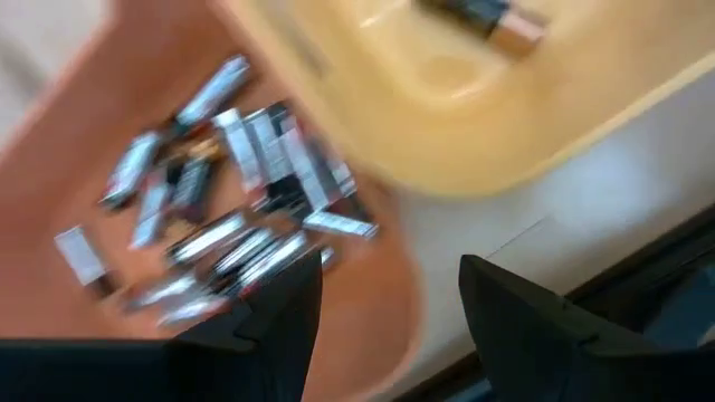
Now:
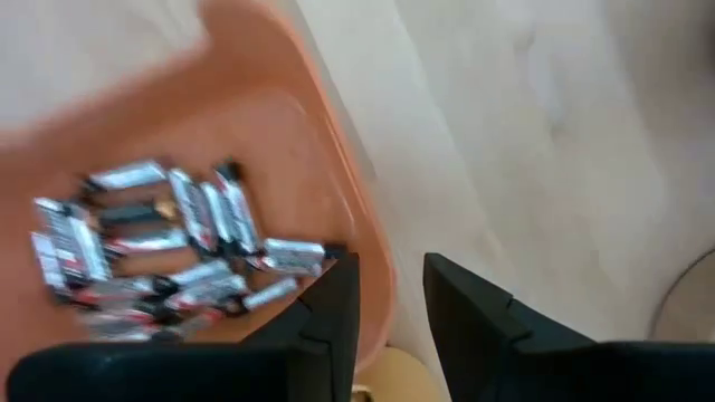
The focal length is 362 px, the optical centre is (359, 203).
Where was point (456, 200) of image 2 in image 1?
out of view
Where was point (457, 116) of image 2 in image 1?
out of view
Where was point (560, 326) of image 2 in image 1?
on the gripper
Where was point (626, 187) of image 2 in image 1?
out of view
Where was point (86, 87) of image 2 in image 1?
out of view
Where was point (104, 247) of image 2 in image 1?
out of view
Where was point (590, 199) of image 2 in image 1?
out of view
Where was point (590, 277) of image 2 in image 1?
out of view
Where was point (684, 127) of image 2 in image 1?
out of view
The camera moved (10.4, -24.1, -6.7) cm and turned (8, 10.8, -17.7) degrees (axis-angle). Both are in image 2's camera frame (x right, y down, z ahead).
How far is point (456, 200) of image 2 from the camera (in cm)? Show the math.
Same point in image 1: out of view, so can't triangulate
Depth by eye ~ 19.5 cm
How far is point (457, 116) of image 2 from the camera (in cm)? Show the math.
Same point in image 1: out of view, so can't triangulate
Depth by eye ~ 19.0 cm
